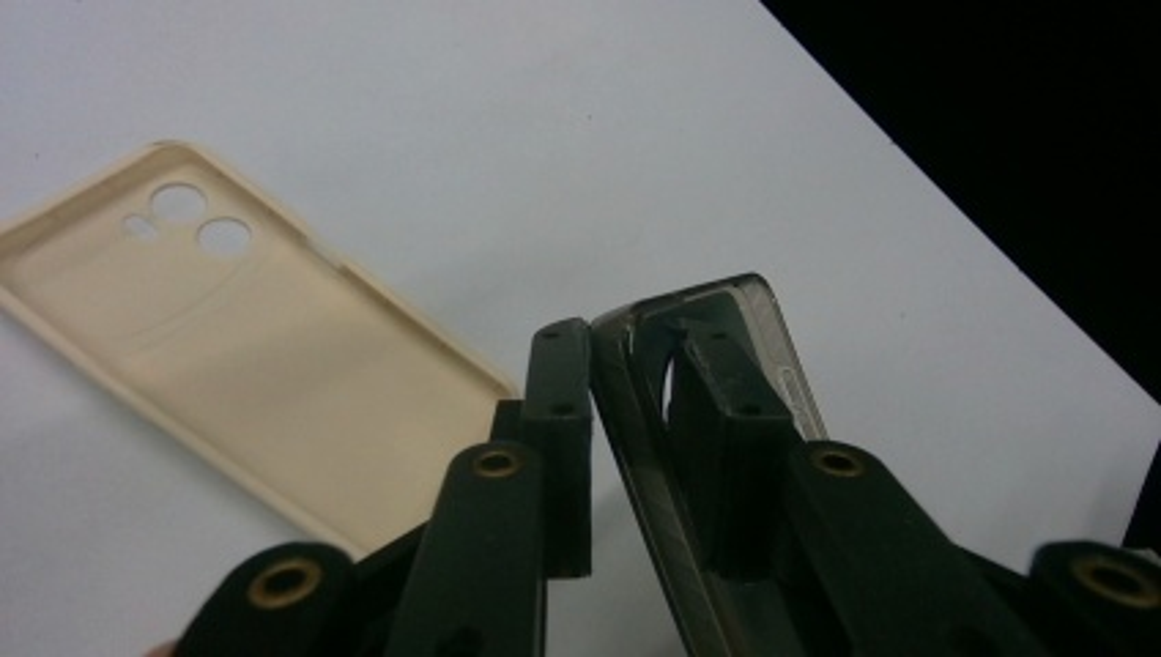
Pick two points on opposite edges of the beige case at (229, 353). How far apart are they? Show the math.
Actual size ~ 8.4 cm
Edge pixels: (170, 432), (316, 240)
Size in the image = sqrt((316 - 170)**2 + (432 - 240)**2) = 241 px
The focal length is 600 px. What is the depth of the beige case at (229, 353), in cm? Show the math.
Depth = focal length * actual size / size in the image = 600 * 8.4 / 241 = 20.9 cm
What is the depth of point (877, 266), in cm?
35.4
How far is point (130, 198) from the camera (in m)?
0.212
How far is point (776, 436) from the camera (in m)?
0.076
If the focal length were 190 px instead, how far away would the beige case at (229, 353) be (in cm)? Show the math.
Depth = focal length * actual size / size in the image = 190 * 8.4 / 241 = 6.6 cm
